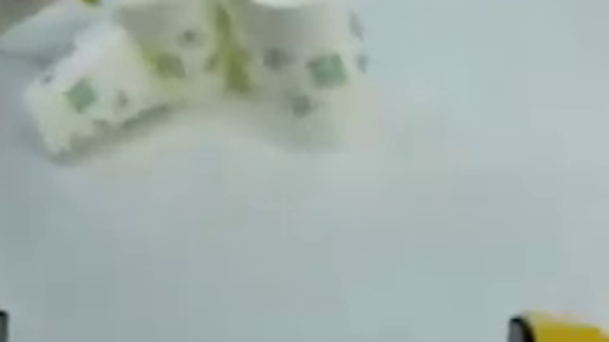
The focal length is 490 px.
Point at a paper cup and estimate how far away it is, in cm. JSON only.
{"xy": [303, 26], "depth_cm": 23.4}
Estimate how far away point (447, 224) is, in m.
0.196
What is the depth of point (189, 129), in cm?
31.4
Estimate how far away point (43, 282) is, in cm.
21.8
